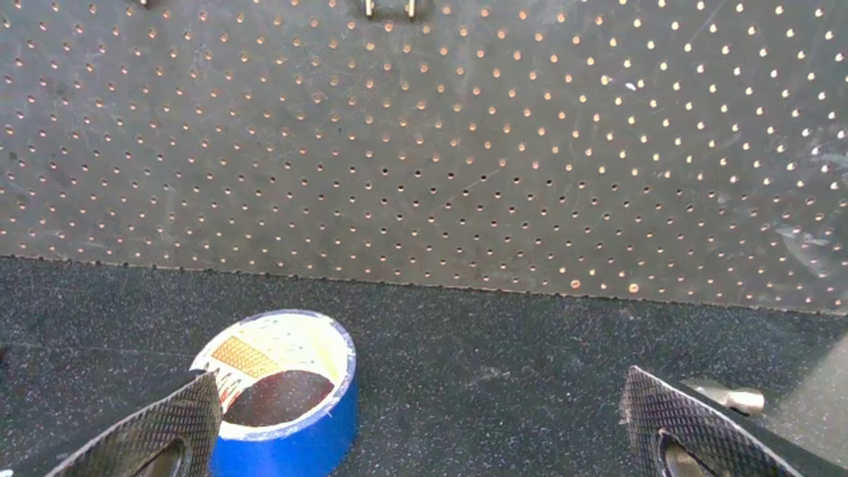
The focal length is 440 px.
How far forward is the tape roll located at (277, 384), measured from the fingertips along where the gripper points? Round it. 13cm
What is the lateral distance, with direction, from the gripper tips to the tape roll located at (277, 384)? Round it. left by 10cm
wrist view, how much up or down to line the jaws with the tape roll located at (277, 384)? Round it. down by 14cm
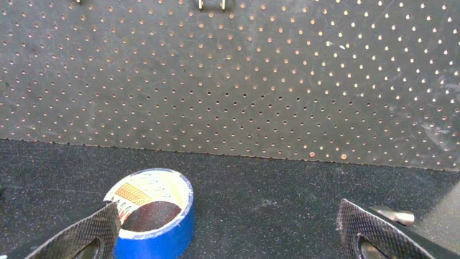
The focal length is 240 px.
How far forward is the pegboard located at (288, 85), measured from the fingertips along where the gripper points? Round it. 25cm
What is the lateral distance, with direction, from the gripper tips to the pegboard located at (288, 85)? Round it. right by 8cm
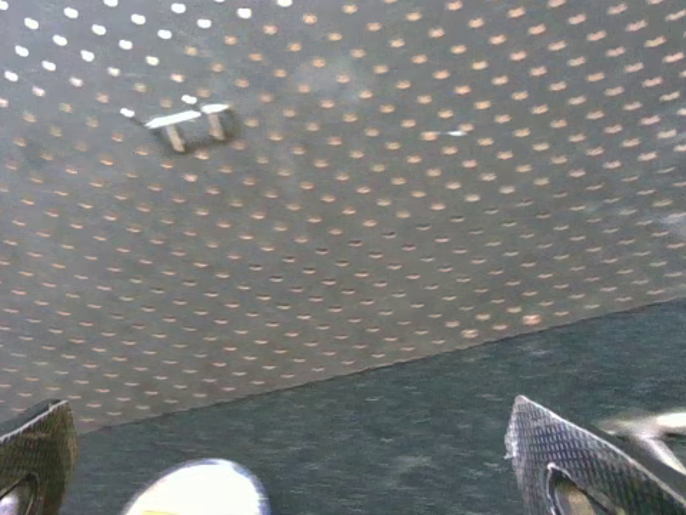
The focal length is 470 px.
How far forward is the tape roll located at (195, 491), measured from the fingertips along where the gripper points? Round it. 12cm
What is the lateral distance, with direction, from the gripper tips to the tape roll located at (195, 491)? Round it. left by 6cm
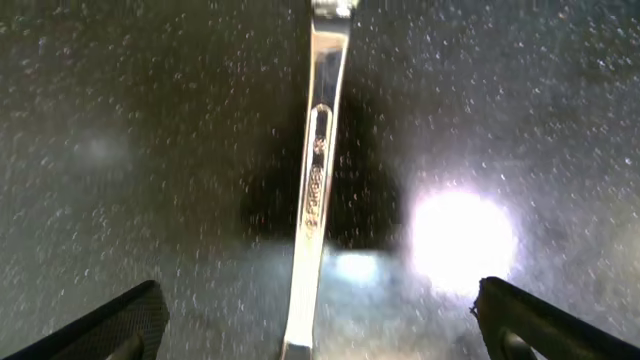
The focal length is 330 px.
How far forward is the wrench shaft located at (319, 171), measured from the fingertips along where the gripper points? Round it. 6cm
